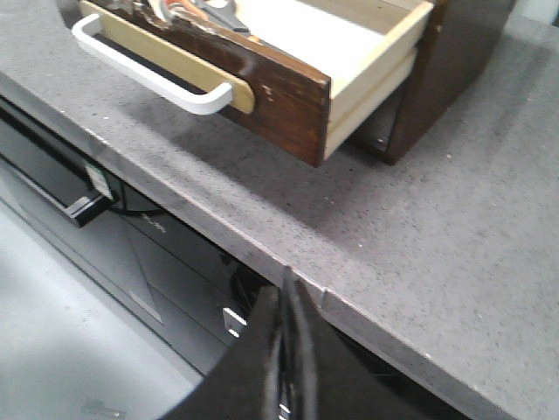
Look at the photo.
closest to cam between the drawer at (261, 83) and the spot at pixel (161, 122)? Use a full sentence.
For the drawer at (261, 83) versus the spot at pixel (161, 122), closer to the camera is the drawer at (261, 83).

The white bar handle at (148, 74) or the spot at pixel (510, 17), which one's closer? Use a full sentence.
Of the spot at pixel (510, 17) and the white bar handle at (148, 74), the one in front from the camera's view is the white bar handle at (148, 74).

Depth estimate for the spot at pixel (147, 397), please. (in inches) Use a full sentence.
The depth of the spot at pixel (147, 397) is 45.8 inches.

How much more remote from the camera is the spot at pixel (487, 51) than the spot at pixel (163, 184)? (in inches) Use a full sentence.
The extra depth of the spot at pixel (487, 51) over the spot at pixel (163, 184) is 3.2 inches.

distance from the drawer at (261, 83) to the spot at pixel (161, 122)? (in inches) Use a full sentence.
Between the drawer at (261, 83) and the spot at pixel (161, 122), the distance is 9.7 inches.

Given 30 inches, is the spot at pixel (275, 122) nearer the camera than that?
Yep

